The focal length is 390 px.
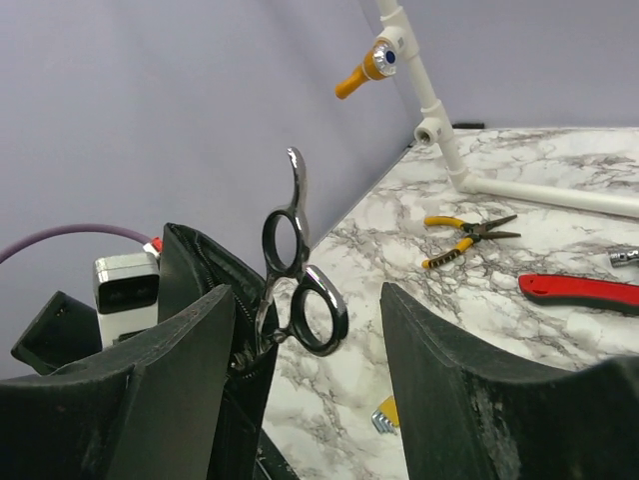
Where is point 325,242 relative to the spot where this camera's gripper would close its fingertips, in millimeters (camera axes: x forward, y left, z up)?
(665, -14, 19)

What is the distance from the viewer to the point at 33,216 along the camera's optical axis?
1.897 feet

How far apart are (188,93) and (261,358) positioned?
0.619 m

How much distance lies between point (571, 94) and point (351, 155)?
1.412ft

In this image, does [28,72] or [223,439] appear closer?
[223,439]

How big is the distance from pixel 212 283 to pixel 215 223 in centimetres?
58.3

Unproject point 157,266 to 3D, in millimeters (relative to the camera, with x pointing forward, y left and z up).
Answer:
(289, 122, -18)

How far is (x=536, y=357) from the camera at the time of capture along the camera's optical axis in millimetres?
441

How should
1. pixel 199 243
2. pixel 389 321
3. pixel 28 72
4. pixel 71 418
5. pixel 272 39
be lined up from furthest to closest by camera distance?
pixel 272 39 > pixel 28 72 > pixel 199 243 > pixel 389 321 > pixel 71 418

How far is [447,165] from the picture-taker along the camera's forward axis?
26.61 inches

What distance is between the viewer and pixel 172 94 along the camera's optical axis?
0.655 metres

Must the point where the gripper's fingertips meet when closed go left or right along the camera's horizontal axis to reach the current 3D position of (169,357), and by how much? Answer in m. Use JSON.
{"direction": "left", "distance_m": 0.027}

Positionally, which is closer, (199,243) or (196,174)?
(199,243)

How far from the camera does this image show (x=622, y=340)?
410mm

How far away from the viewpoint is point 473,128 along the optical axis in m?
0.848

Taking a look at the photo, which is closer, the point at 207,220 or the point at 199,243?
the point at 199,243

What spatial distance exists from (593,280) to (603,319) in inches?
1.79

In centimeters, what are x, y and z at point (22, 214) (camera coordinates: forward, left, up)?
(57.0, 44.1, 4.1)

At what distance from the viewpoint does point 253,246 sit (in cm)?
80.1

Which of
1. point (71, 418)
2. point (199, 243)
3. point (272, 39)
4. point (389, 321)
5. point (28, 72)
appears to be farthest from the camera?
point (272, 39)

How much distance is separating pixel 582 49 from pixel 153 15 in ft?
2.206

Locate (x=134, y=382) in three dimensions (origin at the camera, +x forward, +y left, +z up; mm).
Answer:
(69, 33, -25)

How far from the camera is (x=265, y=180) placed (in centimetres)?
78.6

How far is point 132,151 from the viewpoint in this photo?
0.639 metres

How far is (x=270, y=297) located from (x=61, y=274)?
60.4cm

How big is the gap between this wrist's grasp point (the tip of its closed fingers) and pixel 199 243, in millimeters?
83

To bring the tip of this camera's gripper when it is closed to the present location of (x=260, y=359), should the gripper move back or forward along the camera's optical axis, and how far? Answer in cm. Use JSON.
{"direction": "forward", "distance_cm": 2.2}
